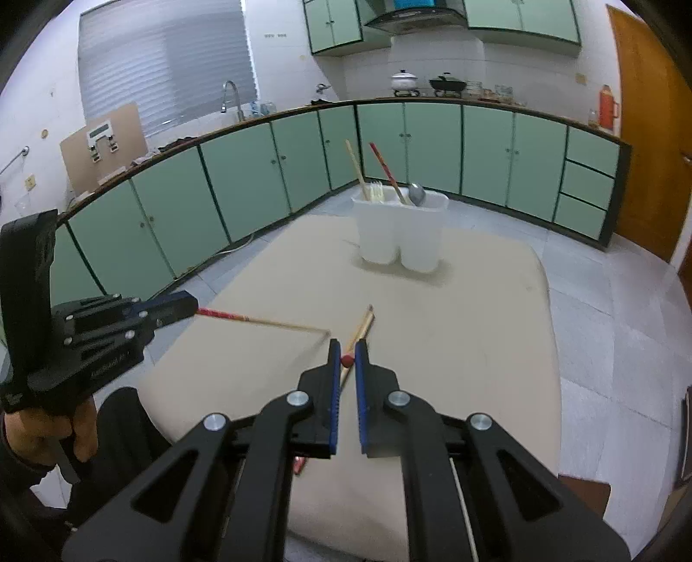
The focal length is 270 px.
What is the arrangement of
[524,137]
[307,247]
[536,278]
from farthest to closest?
[524,137], [307,247], [536,278]

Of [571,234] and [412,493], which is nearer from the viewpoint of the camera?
[412,493]

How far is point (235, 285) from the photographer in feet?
1.553

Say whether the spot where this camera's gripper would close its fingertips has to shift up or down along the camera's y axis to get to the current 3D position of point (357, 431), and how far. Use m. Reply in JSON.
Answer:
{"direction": "down", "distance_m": 0.120}

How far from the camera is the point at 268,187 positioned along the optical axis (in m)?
1.588

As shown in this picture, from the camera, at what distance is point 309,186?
1.848 metres

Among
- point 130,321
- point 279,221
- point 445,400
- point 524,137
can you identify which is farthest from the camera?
point 279,221

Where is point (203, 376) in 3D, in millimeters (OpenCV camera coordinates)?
(-204, 132, 321)

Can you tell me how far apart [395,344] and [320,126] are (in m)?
1.875

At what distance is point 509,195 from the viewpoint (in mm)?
1489

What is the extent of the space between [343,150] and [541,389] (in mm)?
2141

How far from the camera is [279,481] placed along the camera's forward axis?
0.048 meters

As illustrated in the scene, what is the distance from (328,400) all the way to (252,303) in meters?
0.380

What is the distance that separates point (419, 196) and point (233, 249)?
58.11 inches

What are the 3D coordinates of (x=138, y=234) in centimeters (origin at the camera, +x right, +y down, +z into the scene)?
(-111.7, -26.5, 107.9)

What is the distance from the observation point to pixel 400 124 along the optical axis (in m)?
1.729

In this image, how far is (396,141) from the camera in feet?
6.048

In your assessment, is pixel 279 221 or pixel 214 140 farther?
pixel 279 221

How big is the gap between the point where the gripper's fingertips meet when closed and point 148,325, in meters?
0.129

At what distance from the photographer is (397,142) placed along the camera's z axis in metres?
1.847

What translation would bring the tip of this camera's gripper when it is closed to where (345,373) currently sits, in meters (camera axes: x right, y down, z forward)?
(-0.003, 0.073, 0.180)

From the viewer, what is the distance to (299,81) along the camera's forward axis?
1903 millimetres

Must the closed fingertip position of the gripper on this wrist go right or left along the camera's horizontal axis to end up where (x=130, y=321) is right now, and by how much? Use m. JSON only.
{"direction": "left", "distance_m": 0.140}

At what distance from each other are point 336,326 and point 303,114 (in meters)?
1.737

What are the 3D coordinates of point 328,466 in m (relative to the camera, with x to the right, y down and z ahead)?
(-0.018, 0.185, 0.223)

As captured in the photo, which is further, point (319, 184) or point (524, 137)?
point (319, 184)

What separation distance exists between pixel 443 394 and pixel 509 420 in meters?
0.087
